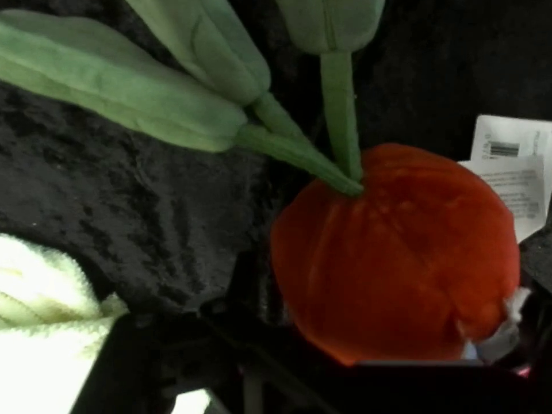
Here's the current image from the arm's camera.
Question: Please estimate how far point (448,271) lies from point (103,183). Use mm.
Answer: Approx. 141 mm.

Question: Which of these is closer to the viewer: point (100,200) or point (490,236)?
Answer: Point (490,236).

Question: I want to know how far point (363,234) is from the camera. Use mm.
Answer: Approx. 125 mm.

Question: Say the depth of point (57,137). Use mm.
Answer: Approx. 174 mm.

